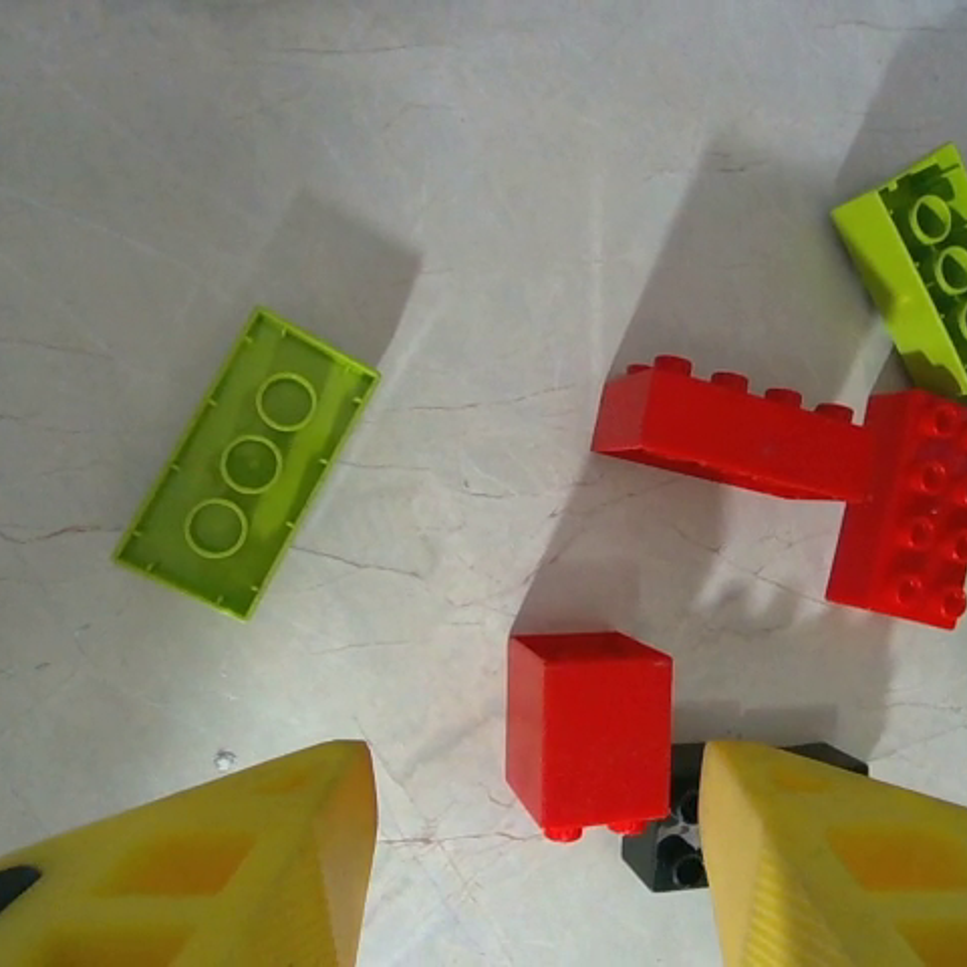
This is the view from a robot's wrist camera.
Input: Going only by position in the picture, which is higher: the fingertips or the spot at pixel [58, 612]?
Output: the spot at pixel [58, 612]
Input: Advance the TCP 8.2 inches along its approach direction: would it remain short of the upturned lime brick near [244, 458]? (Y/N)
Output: N
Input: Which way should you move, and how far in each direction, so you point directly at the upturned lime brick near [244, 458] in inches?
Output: 2.5 inches left and 0.0 inches up
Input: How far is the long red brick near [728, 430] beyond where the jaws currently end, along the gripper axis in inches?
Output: 4.2 inches
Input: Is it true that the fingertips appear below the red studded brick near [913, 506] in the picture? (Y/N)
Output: Y
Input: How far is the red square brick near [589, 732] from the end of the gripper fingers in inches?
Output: 3.5 inches
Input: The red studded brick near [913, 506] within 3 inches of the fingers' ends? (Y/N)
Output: N
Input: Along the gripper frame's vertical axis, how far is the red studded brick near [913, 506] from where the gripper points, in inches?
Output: 1.1 inches down
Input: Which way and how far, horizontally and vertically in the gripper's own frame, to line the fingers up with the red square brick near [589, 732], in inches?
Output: 0.5 inches right and 2.2 inches down
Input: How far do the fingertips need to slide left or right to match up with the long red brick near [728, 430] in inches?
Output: 1.8 inches right
